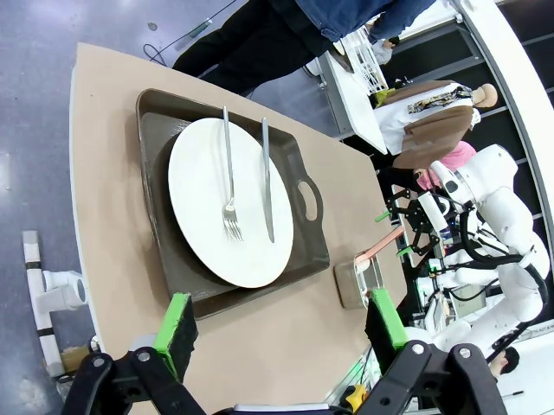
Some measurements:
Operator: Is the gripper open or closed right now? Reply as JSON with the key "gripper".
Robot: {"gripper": "open"}
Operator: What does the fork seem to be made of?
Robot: The fork looks like it's made of metal.
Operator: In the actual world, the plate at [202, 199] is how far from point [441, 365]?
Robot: roughly 353 mm
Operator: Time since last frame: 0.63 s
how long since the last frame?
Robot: It's been 0.63 s since the last frame.
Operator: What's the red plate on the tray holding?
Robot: It's white, holding a fork and knife.
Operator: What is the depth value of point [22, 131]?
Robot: About 900 mm from the camera.
